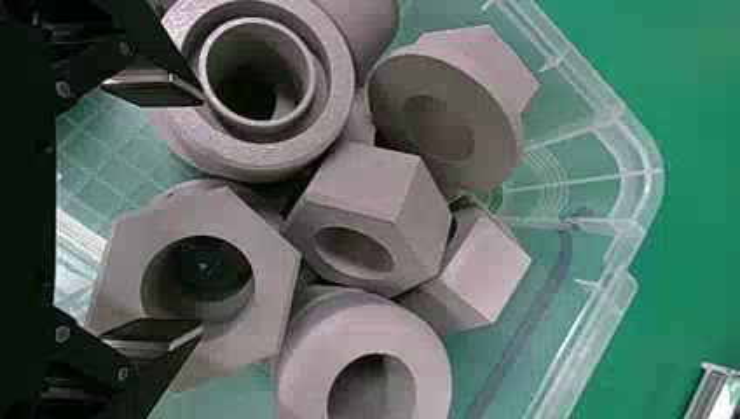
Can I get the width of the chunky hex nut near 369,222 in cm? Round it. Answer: approximately 8 centimeters
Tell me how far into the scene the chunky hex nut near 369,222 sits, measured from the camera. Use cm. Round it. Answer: approximately 19 centimeters
